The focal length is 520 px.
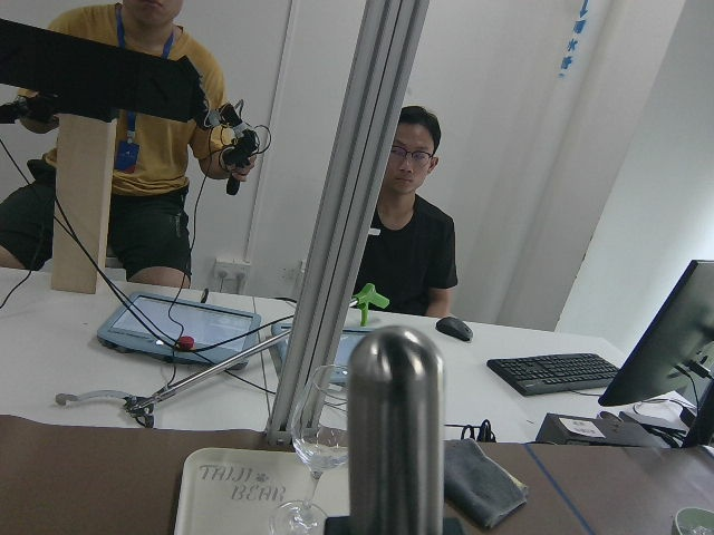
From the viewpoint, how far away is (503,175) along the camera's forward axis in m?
2.831

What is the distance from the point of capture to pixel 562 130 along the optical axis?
8.200 ft

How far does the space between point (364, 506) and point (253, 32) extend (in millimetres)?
2547

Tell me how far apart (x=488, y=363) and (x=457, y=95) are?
174.4 cm

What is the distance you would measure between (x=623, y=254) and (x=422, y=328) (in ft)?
4.590

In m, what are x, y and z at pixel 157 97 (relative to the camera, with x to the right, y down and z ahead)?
(-0.422, -0.366, 1.097)

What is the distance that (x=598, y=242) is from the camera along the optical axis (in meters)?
2.329

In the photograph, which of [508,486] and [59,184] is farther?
[59,184]

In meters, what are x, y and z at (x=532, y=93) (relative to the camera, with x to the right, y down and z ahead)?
(0.908, -0.922, 2.691)

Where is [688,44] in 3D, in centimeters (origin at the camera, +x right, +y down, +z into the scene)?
(133.9, -91.7, 208.4)

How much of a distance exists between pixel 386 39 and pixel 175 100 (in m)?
0.703

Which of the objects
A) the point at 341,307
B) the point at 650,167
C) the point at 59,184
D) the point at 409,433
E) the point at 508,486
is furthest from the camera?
the point at 650,167

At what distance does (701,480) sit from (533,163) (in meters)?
2.003

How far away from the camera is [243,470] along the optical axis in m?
0.652

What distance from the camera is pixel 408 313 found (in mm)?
1796

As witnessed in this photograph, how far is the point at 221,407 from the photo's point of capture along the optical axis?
93.0cm

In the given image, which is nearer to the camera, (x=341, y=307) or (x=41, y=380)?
(x=341, y=307)

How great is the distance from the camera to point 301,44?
7.856 ft

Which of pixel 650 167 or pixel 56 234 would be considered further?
pixel 650 167

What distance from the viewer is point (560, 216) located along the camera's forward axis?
247.0 cm

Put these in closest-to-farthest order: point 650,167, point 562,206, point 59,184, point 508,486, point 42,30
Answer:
point 508,486 < point 42,30 < point 59,184 < point 650,167 < point 562,206

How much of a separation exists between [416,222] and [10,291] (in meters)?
1.156

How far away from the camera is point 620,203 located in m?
2.281
